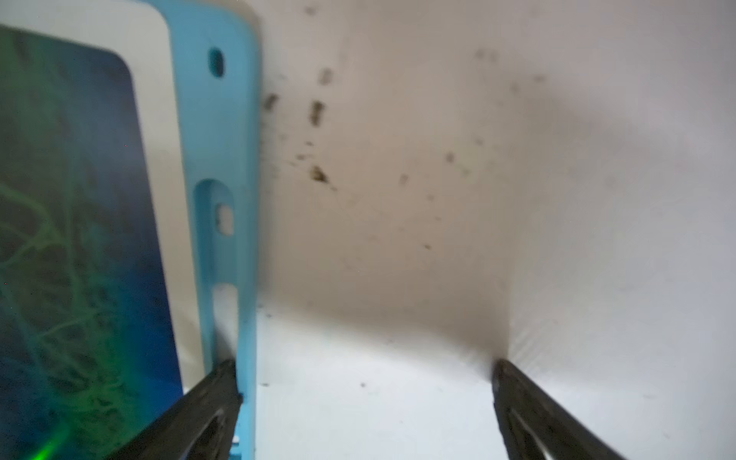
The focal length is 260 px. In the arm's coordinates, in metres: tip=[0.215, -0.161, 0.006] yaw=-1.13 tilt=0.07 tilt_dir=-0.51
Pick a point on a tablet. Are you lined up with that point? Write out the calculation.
Tablet: pixel (96, 261)
Where the gripper would land: (366, 373)
Offset right in the image ≈ -0.080 m
Offset up in the image ≈ 0.046 m
Image right, in the arm's axes = (cos(yaw), sin(yaw)) = (cos(-1.13), sin(-1.13)) = (0.427, -0.904)
Image up, in the arm's axes = (-sin(yaw), cos(yaw)) = (0.904, 0.427)
Move = offset right * image right + offset up * image up = -0.080 * (0.427, -0.904) + 0.046 * (0.904, 0.427) = (0.007, 0.092) m
Goal = tip + move = (0.215, -0.161) + (0.007, 0.092) = (0.222, -0.069) m
Length of the move = sqrt(0.007^2 + 0.092^2) = 0.092 m
Lined up (within 0.02 m)? 0.092 >= 0.02, so no
